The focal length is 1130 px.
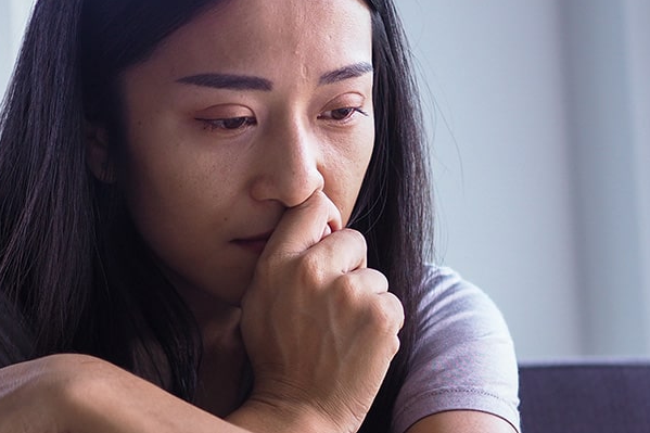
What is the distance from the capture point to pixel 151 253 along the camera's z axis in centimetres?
110

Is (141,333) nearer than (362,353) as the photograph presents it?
No

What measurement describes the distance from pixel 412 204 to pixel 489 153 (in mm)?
1356

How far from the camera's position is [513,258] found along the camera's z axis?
2.46 m

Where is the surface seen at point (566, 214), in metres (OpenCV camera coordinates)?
(0.54, 0.00, 2.51)

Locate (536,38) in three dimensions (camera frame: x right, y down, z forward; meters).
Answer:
(0.47, -0.39, 2.54)

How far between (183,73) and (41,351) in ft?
0.90

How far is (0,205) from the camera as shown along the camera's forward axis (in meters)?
1.06

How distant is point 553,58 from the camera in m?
2.54

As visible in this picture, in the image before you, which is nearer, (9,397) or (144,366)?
(9,397)

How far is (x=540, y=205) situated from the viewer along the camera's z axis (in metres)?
2.49

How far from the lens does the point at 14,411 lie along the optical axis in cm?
75

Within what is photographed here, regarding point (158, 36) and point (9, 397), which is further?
point (158, 36)

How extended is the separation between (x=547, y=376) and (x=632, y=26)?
4.01ft

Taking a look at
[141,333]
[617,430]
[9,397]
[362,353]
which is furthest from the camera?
[617,430]

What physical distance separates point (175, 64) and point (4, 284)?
0.83 feet

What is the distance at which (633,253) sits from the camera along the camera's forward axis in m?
2.34

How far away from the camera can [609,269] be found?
243 cm

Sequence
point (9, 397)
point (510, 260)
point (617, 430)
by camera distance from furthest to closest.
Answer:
1. point (510, 260)
2. point (617, 430)
3. point (9, 397)

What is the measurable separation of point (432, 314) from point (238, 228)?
21 centimetres

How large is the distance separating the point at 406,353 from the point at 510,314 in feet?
4.77

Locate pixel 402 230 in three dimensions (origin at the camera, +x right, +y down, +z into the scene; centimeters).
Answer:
(8, 1, 114)

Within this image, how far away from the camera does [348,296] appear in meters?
0.93
